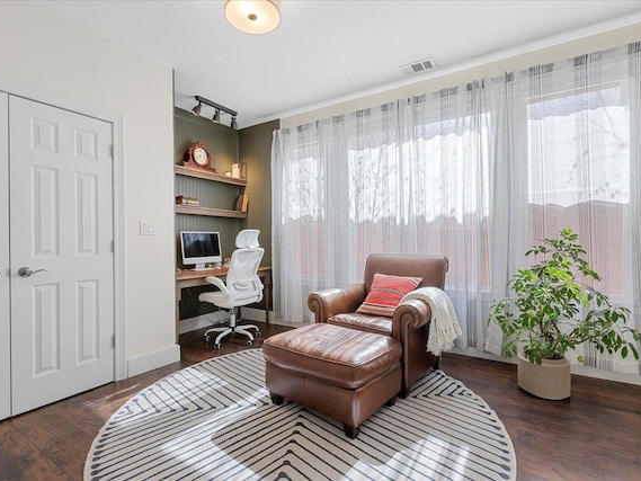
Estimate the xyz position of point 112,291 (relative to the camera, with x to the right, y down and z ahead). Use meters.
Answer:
(-1.65, 0.40, 2.66)

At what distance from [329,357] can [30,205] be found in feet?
7.10

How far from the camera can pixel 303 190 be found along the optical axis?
165 inches

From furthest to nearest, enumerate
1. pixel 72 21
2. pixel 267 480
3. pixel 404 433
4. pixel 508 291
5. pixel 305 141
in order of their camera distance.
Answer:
pixel 305 141 > pixel 508 291 > pixel 72 21 > pixel 404 433 > pixel 267 480

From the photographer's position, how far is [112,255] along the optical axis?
2666 millimetres

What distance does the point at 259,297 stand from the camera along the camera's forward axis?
3907 millimetres

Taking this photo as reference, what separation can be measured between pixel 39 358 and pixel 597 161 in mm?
4208

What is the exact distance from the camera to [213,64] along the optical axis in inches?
122

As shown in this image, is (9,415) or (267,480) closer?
(267,480)

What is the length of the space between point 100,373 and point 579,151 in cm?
404

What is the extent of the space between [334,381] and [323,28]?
8.13 ft

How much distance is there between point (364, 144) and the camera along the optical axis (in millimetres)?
3752

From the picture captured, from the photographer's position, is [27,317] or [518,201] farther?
[518,201]

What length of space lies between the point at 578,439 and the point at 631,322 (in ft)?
3.78

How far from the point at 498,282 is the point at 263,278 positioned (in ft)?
8.78

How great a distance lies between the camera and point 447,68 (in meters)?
3.26

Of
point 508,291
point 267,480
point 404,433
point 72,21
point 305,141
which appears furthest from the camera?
point 305,141

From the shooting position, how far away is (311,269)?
164 inches

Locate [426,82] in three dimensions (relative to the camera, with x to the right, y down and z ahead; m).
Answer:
(1.03, -1.55, 3.42)

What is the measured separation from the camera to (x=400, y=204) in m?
3.51

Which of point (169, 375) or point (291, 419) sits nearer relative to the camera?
point (291, 419)

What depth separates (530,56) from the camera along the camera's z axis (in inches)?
116

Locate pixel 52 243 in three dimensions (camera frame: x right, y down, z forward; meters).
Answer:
(-1.85, 0.02, 2.32)
